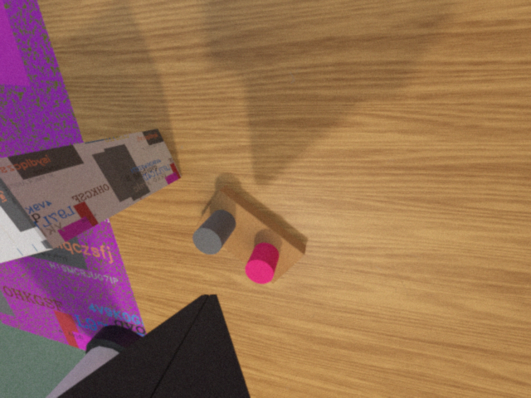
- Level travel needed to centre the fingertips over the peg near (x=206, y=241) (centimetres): 2.3 cm
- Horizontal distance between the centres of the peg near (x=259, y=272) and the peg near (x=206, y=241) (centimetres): 3.9 cm
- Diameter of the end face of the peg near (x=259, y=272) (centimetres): 2.0 cm
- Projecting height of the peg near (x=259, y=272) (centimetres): 2.0 cm
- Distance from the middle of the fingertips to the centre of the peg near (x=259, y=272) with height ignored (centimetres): 1.6 cm
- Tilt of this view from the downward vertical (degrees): 27 degrees
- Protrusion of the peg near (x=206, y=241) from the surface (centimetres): 2.6 cm
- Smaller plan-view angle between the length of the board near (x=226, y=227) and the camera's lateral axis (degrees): 35 degrees
